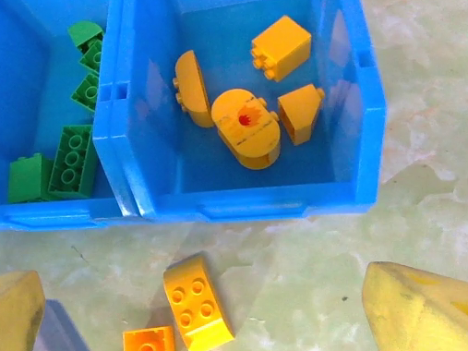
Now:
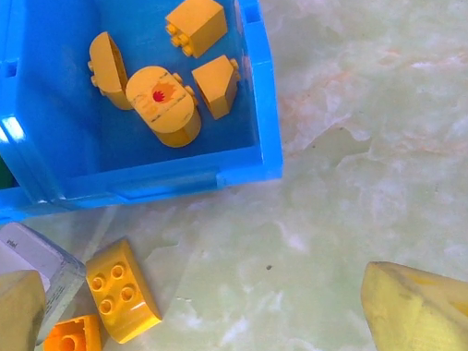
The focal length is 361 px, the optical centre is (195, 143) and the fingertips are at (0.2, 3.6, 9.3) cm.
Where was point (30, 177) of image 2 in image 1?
[127, 193]
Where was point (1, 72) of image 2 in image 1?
[112, 93]
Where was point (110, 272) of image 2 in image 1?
[189, 287]
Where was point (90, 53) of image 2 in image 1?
[176, 70]
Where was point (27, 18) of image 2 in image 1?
[135, 41]
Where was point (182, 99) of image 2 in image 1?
[268, 125]
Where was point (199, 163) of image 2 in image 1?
[290, 192]
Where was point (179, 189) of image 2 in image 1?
[262, 214]
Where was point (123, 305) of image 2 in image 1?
[202, 320]
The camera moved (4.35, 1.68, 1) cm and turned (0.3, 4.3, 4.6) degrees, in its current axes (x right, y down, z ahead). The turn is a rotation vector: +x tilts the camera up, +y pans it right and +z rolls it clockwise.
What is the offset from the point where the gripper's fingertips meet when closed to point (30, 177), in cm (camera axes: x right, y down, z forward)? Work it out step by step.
Same point in image 1: (127, 193)
Lens distortion: small
Corrected for the turn = (127, 193) rotated by (-0.3, -4.3, -4.6) degrees = (103, 202)
Disparity in x = 103 - 30 = 73 px
Pixels from centre = 103 - 195 = -92 px
Depth = (focal length * move right - pixels from centre * move ahead) / disparity = (361 * 4.35 - (-92) * 1) / 73 = (1570.35 - (-92)) / 73 = 1662.35 / 73 = 22.8 cm
Right of the camera = (x - centre x) * depth / focal length = (30 - 195) * 22.8 / 361 = -10.4 cm
Down from the camera = (y - centre y) * depth / focal length = (177 - 143) * 22.8 / 361 = 2.1 cm
Offset = (right, down, depth) - fingertips = (-10.4, 2.1, 22.8) - (0.2, 3.6, 9.3) = (-10.6, -1.5, 13.5) cm
Would the fingertips close on that exact spot? no
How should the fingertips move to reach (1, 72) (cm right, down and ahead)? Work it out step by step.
Same point in image 1: (112, 93)
Lens distortion: small
Corrected for the turn = (112, 93) rotated by (-0.3, -4.3, -4.6) degrees = (79, 102)
Disparity in x = 79 - 1 = 78 px
Pixels from centre = 79 - 195 = -116 px
Depth = (focal length * move right - pixels from centre * move ahead) / disparity = (361 * 4.35 - (-116) * 1) / 78 = (1570.35 - (-116)) / 78 = 1686.35 / 78 = 21.6 cm
Right of the camera = (x - centre x) * depth / focal length = (1 - 195) * 21.6 / 361 = -11.6 cm
Down from the camera = (y - centre y) * depth / focal length = (72 - 143) * 21.6 / 361 = -4.2 cm
Offset = (right, down, depth) - fingertips = (-11.6, -4.2, 21.6) - (0.2, 3.6, 9.3) = (-11.8, -7.8, 12.3) cm
Would the fingertips close on that exact spot? no
